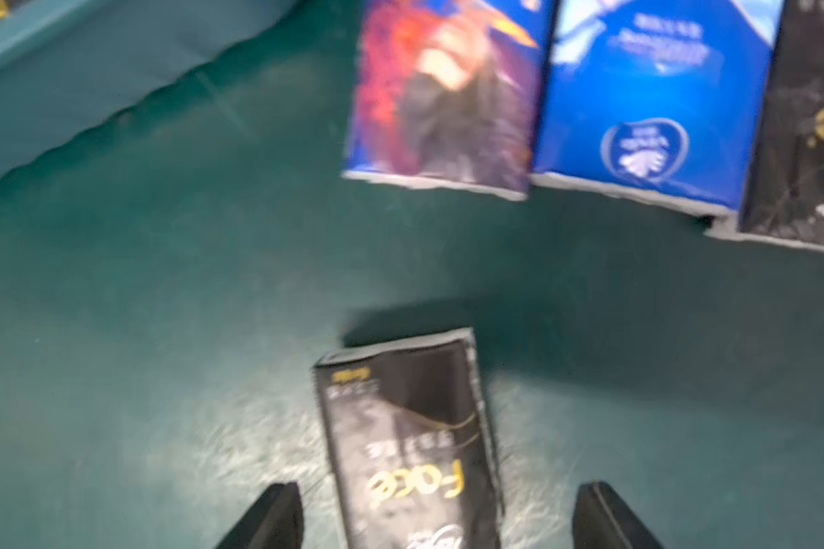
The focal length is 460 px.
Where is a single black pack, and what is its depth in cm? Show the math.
Position in the image: (413, 457)
Opposite edges: (331, 469), (491, 440)
Size in the image = sqrt((491 - 331)^2 + (469 - 440)^2) = 163 px
Physical size ≈ 4.9 cm
Depth = focal length * physical size / size in the image = 460 * 4.9 / 163 = 13.8 cm
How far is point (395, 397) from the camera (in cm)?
13.7
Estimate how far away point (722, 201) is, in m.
0.115
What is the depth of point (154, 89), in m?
0.169
